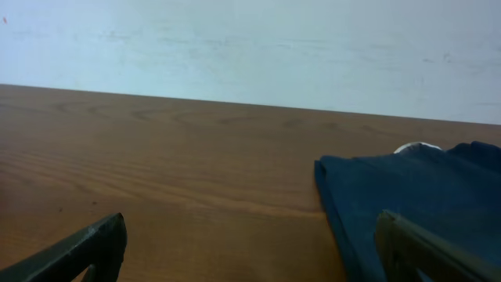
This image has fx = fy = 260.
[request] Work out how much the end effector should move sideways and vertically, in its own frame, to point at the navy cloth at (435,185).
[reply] Right by 228 millimetres, down by 107 millimetres.
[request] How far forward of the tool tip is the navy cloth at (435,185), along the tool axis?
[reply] About 187 millimetres.
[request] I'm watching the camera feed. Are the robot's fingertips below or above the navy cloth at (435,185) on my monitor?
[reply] Below.
